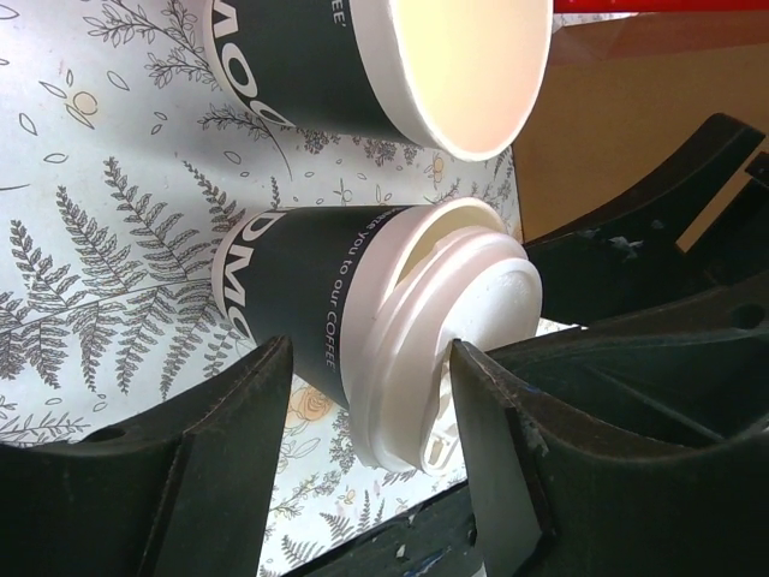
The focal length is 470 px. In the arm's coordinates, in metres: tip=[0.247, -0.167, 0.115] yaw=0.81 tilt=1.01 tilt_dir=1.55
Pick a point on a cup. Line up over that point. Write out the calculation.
Cup: at (373, 289)
Where the gripper would land: (370, 349)
Gap right in the image ≈ -0.004 m
Gap up in the image ≈ 0.021 m
Image right, in the arm's axes = (cos(yaw), sin(yaw)) = (cos(0.81), sin(0.81)) = (0.689, 0.724)
Image up, in the arm's axes = (-sin(yaw), cos(yaw)) = (-0.724, 0.689)
Move = gap right × image right + gap up × image up = -0.004 × (0.689, 0.724) + 0.021 × (-0.724, 0.689) = (-0.018, 0.012) m
Target = tip + move = (0.247, -0.167) + (-0.018, 0.012) = (0.229, -0.155) m
Distance to move = √((-0.018)² + 0.012²) = 0.022 m
Lined up already (within 0.02 m)? 0.022 ≥ 0.02, so no
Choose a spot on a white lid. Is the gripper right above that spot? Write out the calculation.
White lid: at (474, 291)
Where the gripper would land: (370, 349)
Gap right in the image ≈ 0.017 m
Gap up in the image ≈ 0.019 m
Image right, in the arm's axes = (cos(yaw), sin(yaw)) = (cos(0.81), sin(0.81)) = (0.689, 0.724)
Image up, in the arm's axes = (-sin(yaw), cos(yaw)) = (-0.724, 0.689)
Move = gap right × image right + gap up × image up = 0.017 × (0.689, 0.724) + 0.019 × (-0.724, 0.689) = (-0.002, 0.025) m
Target = tip + move = (0.247, -0.167) + (-0.002, 0.025) = (0.245, -0.142) m
Distance to move = √((-0.002)² + 0.025²) = 0.025 m
Lined up (within 0.02 m)? 0.025 ≥ 0.02, so no
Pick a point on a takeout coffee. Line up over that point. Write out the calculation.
Takeout coffee: at (406, 78)
Where the gripper would land: (370, 349)
Gap right in the image ≈ -0.003 m
Gap up in the image ≈ 0.077 m
Image right, in the arm's axes = (cos(yaw), sin(yaw)) = (cos(0.81), sin(0.81)) = (0.689, 0.724)
Image up, in the arm's axes = (-sin(yaw), cos(yaw)) = (-0.724, 0.689)
Move = gap right × image right + gap up × image up = -0.003 × (0.689, 0.724) + 0.077 × (-0.724, 0.689) = (-0.058, 0.051) m
Target = tip + move = (0.247, -0.167) + (-0.058, 0.051) = (0.189, -0.116) m
Distance to move = √((-0.058)² + 0.051²) = 0.077 m
Lined up already (within 0.02 m)? 0.077 ≥ 0.02, so no
